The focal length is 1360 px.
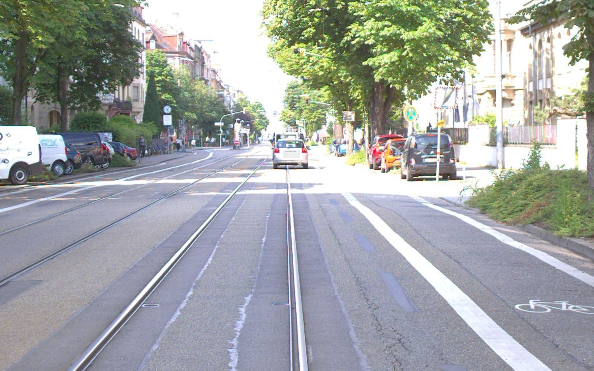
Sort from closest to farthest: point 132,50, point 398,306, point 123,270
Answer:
point 398,306, point 123,270, point 132,50

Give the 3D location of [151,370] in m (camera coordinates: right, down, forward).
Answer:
(-0.99, 1.26, 9.32)

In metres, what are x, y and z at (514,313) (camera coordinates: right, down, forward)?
(2.04, 1.19, 12.72)

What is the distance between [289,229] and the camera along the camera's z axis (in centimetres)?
2342

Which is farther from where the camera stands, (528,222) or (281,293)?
(528,222)

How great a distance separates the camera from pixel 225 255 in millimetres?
18656

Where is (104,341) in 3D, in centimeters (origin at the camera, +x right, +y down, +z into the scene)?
(-149, 120, 1057)

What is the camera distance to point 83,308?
41.3ft

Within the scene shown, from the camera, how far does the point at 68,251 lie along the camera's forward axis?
19092 mm

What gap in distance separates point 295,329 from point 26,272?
233 inches

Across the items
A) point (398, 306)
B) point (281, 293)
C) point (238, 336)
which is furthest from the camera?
point (281, 293)

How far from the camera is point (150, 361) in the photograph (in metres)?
9.63

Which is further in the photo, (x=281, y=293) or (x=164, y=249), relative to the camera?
(x=164, y=249)

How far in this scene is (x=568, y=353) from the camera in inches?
402

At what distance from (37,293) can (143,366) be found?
483cm

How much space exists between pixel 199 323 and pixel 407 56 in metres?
42.9

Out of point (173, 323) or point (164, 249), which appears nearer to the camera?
point (173, 323)

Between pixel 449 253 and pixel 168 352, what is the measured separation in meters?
9.59

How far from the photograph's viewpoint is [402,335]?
10.9 metres

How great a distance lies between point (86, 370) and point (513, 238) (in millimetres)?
13966

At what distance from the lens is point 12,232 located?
75.8ft

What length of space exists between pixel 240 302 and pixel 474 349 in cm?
325

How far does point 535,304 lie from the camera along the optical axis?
1340cm
